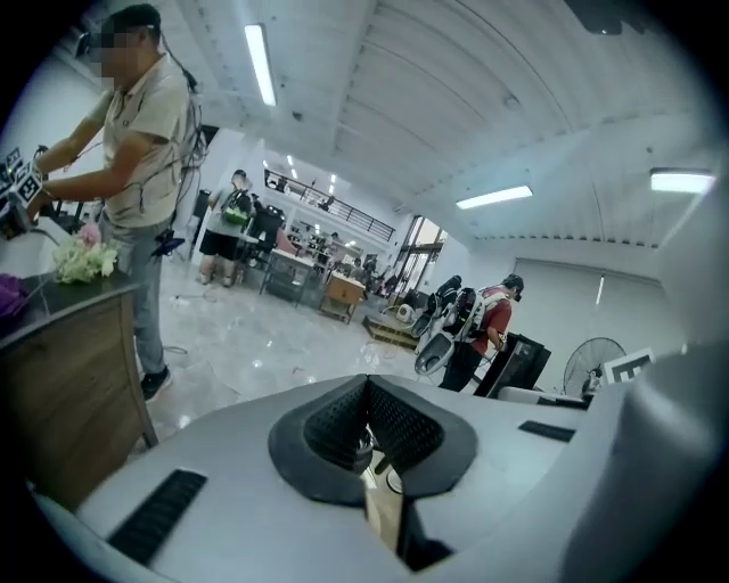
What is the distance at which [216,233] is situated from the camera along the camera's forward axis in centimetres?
186.3

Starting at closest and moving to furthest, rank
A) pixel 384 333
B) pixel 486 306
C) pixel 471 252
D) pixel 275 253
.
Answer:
pixel 486 306 < pixel 275 253 < pixel 384 333 < pixel 471 252

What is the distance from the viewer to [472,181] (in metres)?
2.044

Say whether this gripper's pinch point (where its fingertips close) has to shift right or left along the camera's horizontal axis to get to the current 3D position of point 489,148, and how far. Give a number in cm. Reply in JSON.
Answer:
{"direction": "right", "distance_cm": 137.9}

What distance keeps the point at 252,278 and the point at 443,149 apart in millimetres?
3593

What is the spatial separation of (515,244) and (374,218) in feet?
12.016

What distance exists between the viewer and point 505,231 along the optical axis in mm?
2750

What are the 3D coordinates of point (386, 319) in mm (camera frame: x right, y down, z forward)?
(428, 588, 3512)

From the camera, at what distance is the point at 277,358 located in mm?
1352

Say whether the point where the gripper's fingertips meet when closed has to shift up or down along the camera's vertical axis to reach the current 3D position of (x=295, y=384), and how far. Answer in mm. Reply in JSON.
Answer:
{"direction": "down", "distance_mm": 656}

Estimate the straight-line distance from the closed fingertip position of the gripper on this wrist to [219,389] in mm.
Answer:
1229

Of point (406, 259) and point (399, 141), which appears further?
point (406, 259)

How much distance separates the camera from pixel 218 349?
1060 mm

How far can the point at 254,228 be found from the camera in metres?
2.679

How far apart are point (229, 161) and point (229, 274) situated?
209.5 cm

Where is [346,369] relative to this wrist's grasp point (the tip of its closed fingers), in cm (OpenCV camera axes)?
(-20.3, 75.0, 155.5)

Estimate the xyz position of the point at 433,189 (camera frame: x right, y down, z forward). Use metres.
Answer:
(1.200, -1.811, 2.699)

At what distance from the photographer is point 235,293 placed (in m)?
2.085

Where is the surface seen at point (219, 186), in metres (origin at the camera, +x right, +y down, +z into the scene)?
(-2.514, -1.804, 2.150)

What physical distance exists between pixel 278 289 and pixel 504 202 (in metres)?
3.956

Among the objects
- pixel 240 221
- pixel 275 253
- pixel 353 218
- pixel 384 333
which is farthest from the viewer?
pixel 353 218

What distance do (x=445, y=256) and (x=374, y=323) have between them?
2882mm

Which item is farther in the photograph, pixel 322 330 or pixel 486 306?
pixel 322 330

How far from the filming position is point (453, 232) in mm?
3542

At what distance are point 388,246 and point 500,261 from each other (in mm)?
3079

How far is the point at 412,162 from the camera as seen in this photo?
2251 mm

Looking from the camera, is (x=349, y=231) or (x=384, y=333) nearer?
(x=384, y=333)
